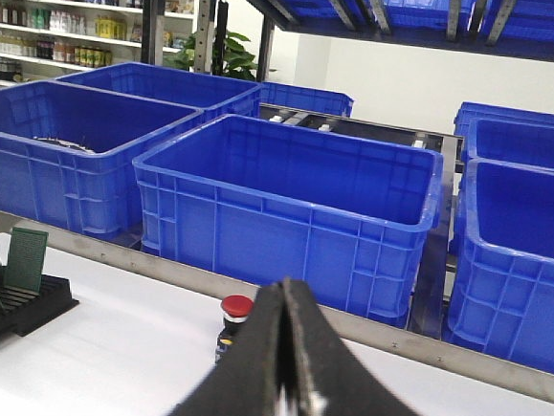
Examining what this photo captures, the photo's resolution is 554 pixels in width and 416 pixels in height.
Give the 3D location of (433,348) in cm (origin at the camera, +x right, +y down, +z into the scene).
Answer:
(18.9, 16.9, 57.2)

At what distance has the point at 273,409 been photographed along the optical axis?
0.069 m

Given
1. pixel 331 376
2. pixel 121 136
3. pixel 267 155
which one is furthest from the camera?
pixel 121 136

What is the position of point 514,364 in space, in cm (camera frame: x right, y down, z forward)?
(26.9, 17.7, 54.0)

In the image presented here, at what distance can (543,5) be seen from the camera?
1.346 meters

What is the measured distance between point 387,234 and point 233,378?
0.487 m

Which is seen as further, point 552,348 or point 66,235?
point 66,235

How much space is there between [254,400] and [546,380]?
0.578m

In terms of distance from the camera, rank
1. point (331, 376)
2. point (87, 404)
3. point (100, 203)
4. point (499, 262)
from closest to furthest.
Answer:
point (331, 376)
point (87, 404)
point (499, 262)
point (100, 203)

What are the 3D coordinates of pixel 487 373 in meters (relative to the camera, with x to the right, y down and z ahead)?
(0.246, 0.193, 0.557)

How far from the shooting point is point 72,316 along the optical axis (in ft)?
1.966

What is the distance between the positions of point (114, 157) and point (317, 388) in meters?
0.701

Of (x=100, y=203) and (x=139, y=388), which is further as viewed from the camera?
(x=100, y=203)

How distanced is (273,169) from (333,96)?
2.699 feet

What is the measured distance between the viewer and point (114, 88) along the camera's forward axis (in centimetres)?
127.1

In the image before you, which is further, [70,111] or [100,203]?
[70,111]

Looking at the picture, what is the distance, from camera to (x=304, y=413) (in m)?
0.068

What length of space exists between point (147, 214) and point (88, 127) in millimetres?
509

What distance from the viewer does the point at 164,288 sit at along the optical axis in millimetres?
690

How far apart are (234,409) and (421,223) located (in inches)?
19.93

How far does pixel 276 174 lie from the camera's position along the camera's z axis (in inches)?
34.12

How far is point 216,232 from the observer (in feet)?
2.116

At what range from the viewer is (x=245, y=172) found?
0.888 meters
